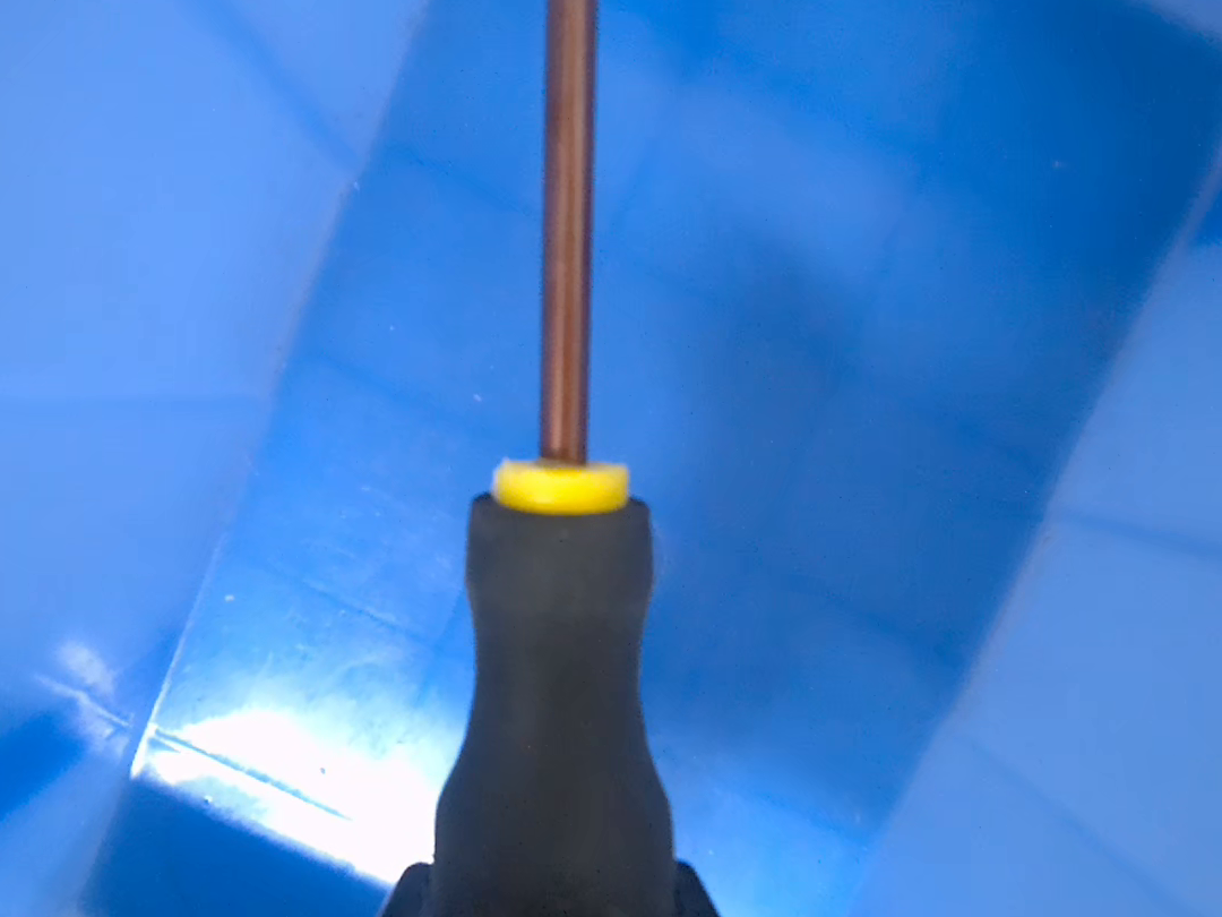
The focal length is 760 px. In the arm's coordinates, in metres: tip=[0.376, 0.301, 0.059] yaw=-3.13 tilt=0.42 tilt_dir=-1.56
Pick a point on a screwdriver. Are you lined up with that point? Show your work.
Screwdriver: pixel (553, 875)
Where the gripper would land: (555, 875)
Error right in the picture ≈ -0.001 m
Error up in the picture ≈ 0.014 m
Picture right, in the arm's axes = (cos(yaw), sin(yaw)) = (cos(-3.13), sin(-3.13)) = (-1.000, -0.012)
Picture up, in the arm's axes = (-sin(yaw), cos(yaw)) = (0.012, -1.000)
Move = error right * picture right + error up * picture up = -0.001 * (-1.000, -0.012) + 0.014 * (0.012, -1.000) = (0.001, -0.014) m
Goal = tip + move = (0.376, 0.301) + (0.001, -0.014) = (0.377, 0.287) m
Distance to move = sqrt(0.001^2 + (-0.014)^2) = 0.014 m
Lined up (within 0.02 m)? 0.014 < 0.02, so yes
